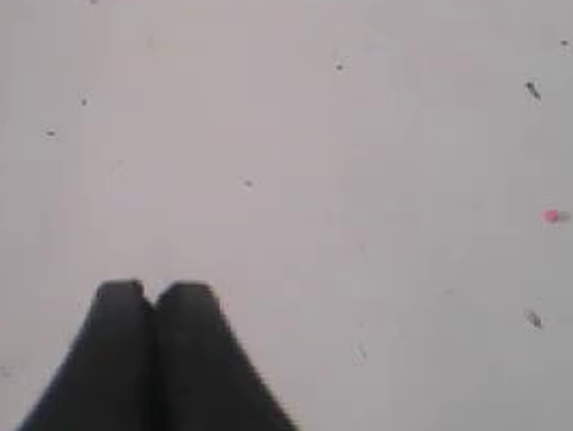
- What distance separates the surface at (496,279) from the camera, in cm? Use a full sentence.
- The distance from the camera to the surface at (496,279) is 27.4 cm.
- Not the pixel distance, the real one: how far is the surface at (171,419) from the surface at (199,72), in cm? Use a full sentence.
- The actual distance between the surface at (171,419) and the surface at (199,72) is close to 24.6 cm.
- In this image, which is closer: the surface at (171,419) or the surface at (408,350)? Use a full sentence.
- In the comparison between the surface at (171,419) and the surface at (408,350), the closer to the camera is the surface at (171,419).
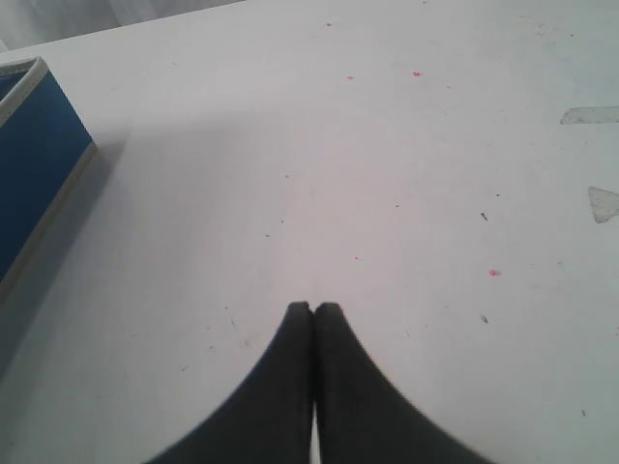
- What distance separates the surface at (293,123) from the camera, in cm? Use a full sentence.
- The distance from the camera to the surface at (293,123) is 41.9 cm.
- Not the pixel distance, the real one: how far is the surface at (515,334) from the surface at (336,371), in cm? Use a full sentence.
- The actual distance between the surface at (515,334) and the surface at (336,371) is close to 19.0 cm.
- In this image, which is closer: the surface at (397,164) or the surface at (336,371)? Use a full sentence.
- In the comparison between the surface at (397,164) and the surface at (336,371), the closer to the camera is the surface at (336,371).
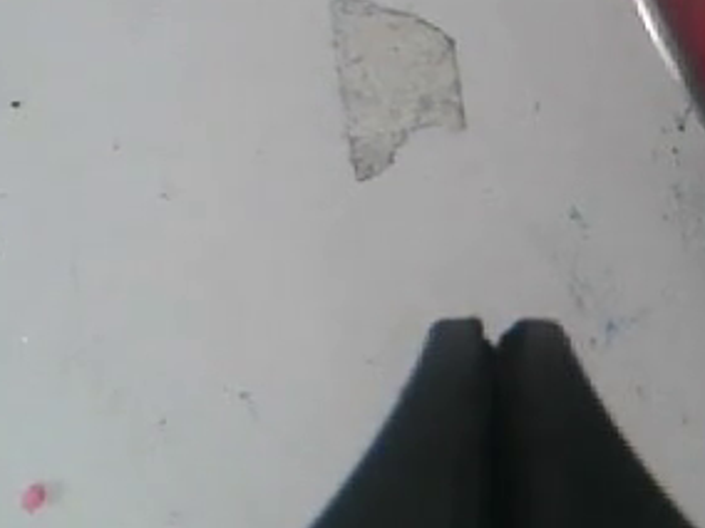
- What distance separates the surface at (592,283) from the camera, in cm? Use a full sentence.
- The distance from the camera to the surface at (592,283) is 20.9 cm.
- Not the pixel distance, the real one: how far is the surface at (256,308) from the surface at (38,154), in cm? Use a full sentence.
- The actual distance between the surface at (256,308) and the surface at (38,154) is close to 4.5 cm.
